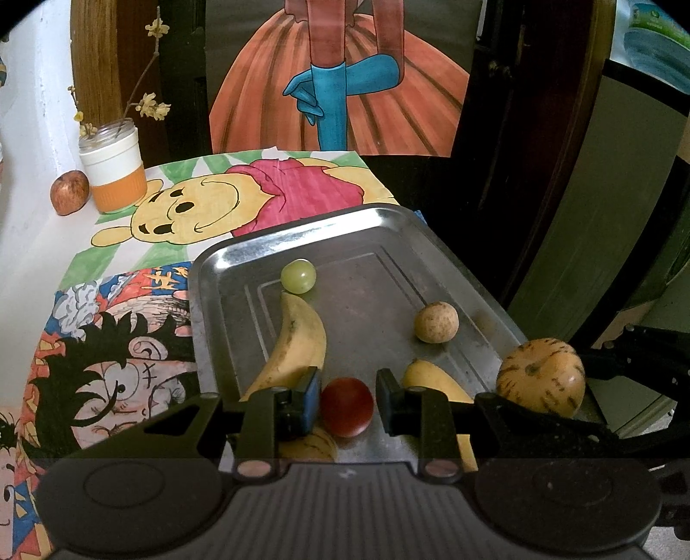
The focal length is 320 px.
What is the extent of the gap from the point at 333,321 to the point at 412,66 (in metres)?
0.654

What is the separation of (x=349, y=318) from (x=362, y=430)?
86 mm

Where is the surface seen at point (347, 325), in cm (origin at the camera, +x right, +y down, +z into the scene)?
(0.0, 1.9, 21.7)

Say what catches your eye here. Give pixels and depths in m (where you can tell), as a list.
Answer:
- round brown fruit (436, 322): 0.195 m
- reddish apple (69, 198)
- banana (298, 345): 0.174 m
- striped yellow melon (311, 446)
- small red fruit (347, 409): 0.151 m
- steel tray (380, 220): 0.291 m

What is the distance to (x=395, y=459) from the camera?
0.155 metres

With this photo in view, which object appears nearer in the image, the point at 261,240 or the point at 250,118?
the point at 261,240

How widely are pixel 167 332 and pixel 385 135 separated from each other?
26.20 inches

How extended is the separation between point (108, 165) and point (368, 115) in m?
0.551

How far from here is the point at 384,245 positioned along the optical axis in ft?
0.899

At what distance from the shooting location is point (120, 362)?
0.182 meters

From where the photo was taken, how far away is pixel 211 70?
0.474 metres

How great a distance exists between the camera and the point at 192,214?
321mm

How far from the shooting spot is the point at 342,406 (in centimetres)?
15.1

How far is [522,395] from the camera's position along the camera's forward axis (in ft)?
0.451

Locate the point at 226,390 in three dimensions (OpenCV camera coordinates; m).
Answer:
(-0.071, 0.054, 0.172)

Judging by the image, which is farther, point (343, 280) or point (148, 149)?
point (148, 149)

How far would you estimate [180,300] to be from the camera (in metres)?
0.229
